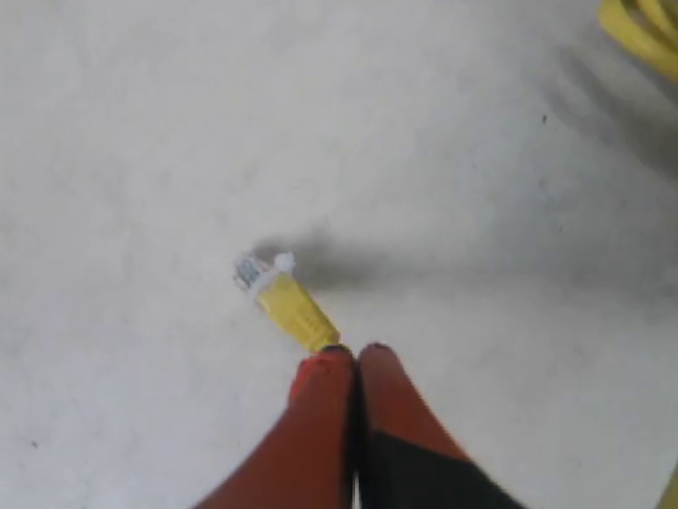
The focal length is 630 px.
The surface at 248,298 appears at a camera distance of 18 centimetres.
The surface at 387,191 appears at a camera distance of 18 centimetres.
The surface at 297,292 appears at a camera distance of 17 centimetres.
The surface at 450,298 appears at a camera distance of 18 centimetres.
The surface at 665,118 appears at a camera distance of 18 centimetres.
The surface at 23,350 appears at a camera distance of 19 centimetres.
